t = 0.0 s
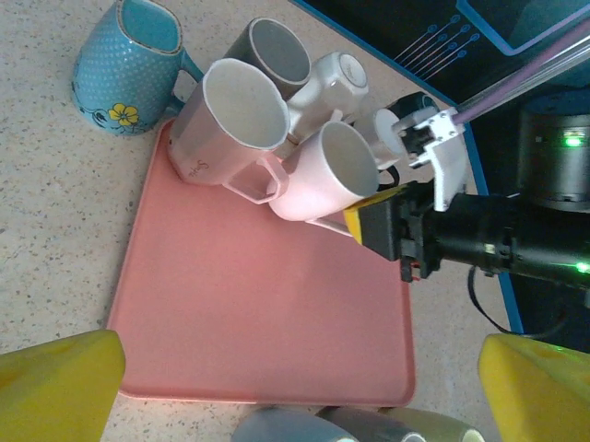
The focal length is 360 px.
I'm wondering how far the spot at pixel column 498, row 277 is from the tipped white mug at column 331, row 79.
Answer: 56.8 cm.
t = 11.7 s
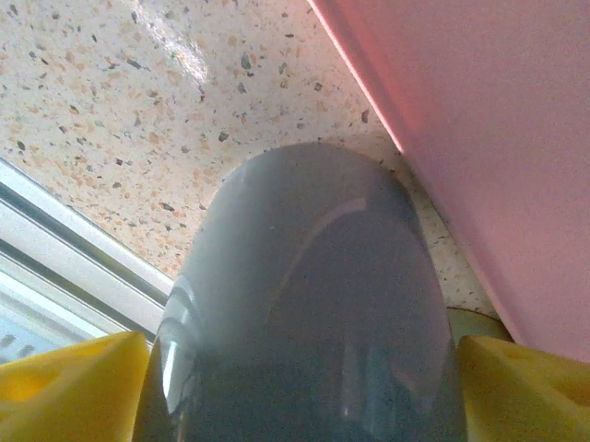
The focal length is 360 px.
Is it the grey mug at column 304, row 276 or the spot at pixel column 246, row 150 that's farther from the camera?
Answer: The spot at pixel column 246, row 150.
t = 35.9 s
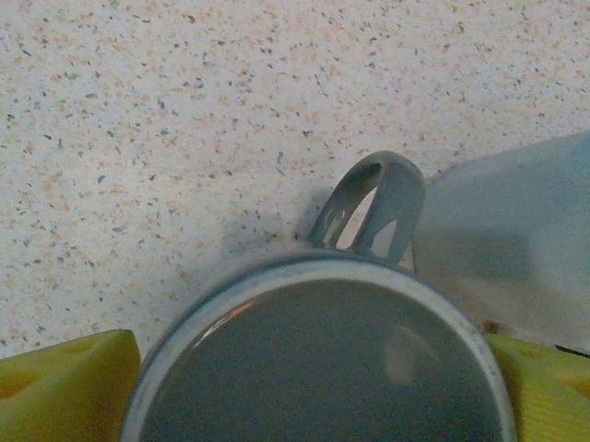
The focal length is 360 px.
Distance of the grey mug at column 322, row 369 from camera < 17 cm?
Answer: Yes.
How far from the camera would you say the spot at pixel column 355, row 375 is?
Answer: 6.7 cm.
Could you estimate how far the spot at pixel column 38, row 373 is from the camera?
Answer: 7.0 cm.
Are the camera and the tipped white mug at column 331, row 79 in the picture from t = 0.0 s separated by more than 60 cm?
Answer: No.
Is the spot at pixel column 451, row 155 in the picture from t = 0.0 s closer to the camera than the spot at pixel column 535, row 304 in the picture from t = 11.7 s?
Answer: No.
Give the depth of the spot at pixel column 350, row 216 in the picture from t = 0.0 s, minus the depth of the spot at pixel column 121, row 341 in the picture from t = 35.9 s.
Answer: 25.8 cm.
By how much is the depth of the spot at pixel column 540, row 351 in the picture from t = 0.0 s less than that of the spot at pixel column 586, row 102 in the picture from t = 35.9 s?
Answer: 12.3 cm.
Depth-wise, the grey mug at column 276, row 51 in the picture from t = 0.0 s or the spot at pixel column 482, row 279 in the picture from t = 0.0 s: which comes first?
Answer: The grey mug at column 276, row 51 in the picture from t = 0.0 s.
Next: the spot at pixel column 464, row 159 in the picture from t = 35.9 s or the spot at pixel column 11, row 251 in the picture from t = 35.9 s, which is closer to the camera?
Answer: The spot at pixel column 11, row 251 in the picture from t = 35.9 s.
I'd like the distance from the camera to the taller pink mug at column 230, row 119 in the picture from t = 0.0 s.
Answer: 30.1 cm.
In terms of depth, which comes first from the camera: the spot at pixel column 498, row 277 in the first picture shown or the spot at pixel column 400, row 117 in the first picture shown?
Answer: The spot at pixel column 400, row 117 in the first picture shown.
